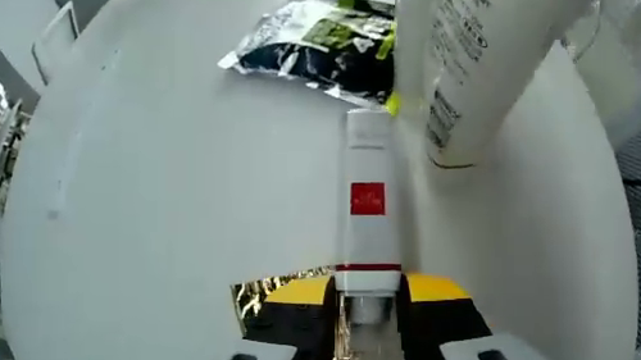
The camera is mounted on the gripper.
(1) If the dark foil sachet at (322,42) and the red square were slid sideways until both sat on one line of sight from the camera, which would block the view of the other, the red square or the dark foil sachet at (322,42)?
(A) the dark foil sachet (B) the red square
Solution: B
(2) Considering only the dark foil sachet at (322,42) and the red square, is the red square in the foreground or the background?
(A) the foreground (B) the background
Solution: A
